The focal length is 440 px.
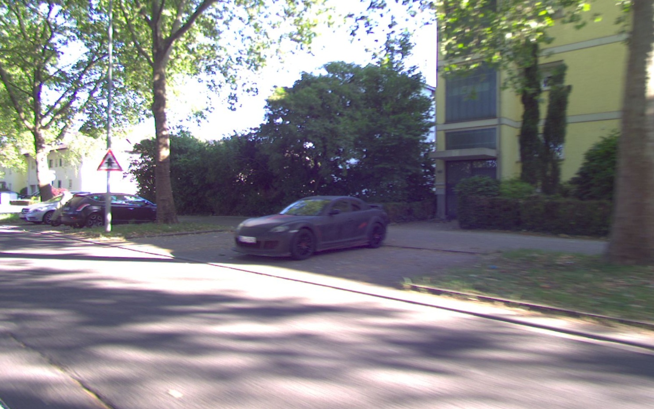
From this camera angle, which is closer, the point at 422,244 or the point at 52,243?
the point at 422,244

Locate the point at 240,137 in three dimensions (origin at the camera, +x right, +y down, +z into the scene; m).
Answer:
(-4.40, -3.36, 22.56)

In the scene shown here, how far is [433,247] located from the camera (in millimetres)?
10899

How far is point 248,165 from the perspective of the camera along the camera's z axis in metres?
22.4

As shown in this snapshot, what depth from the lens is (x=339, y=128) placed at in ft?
56.2

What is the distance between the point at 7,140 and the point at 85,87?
2829 cm

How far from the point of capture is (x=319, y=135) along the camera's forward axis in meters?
17.0

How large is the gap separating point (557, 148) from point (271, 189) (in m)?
12.8

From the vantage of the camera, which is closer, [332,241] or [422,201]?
[332,241]

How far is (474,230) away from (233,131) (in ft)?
45.9

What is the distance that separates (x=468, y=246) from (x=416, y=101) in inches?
436

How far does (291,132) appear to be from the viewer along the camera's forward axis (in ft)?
55.9

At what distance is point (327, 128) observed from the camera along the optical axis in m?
17.4

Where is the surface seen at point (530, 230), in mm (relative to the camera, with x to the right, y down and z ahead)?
(6149, 742, 13115)

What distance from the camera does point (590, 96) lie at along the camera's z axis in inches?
636

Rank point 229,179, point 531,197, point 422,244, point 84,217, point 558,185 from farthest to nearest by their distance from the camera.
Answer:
1. point 229,179
2. point 84,217
3. point 558,185
4. point 531,197
5. point 422,244

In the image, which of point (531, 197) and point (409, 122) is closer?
point (531, 197)

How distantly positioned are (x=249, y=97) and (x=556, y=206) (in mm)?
13245

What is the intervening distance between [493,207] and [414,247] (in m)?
4.03

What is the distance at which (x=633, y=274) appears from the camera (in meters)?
6.59

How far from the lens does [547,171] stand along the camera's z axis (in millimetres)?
14446

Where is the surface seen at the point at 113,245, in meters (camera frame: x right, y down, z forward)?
(-5.98, 1.11, 12.56)

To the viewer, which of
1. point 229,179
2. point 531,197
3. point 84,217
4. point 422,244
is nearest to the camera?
point 422,244
